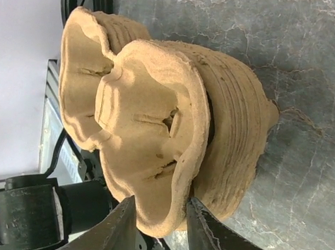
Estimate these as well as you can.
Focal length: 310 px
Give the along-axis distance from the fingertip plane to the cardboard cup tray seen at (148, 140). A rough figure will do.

8 cm.

